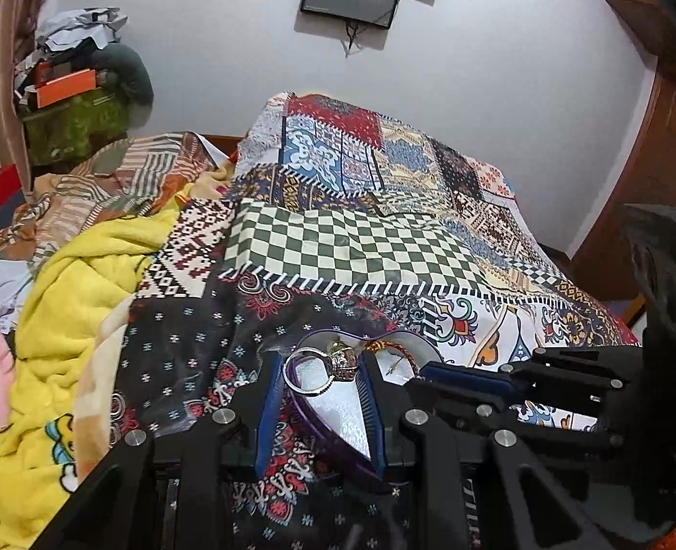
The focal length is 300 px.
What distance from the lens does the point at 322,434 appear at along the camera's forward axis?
133 mm

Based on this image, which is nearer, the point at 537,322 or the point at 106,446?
the point at 106,446

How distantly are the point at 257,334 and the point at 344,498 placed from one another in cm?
12.0

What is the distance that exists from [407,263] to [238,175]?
0.375 meters

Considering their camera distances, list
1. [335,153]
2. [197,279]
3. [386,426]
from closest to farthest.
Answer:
[386,426] < [197,279] < [335,153]

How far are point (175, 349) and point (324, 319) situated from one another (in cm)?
11.4

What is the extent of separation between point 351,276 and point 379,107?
4.440ft

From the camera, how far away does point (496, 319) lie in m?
0.247

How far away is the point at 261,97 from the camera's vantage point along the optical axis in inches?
48.68

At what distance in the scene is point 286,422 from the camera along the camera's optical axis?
15.9cm

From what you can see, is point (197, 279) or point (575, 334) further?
point (575, 334)

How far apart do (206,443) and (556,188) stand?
7.391 ft

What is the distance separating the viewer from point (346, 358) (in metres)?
0.176

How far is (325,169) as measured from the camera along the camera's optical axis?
1.739 feet

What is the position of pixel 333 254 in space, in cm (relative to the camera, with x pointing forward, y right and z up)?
(27.3, -0.4, 1.9)

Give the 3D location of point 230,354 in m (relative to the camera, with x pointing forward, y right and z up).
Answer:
(0.181, -0.070, -0.051)

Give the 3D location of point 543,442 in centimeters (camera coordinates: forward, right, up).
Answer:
(7.5, 7.5, -5.8)

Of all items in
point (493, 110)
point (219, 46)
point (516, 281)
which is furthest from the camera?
point (493, 110)

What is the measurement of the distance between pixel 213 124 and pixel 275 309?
1478 mm

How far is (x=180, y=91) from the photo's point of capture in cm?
114.3

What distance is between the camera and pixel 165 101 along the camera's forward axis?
1.160 metres

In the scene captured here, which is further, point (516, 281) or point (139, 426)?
point (516, 281)

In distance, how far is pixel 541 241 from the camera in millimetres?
1901
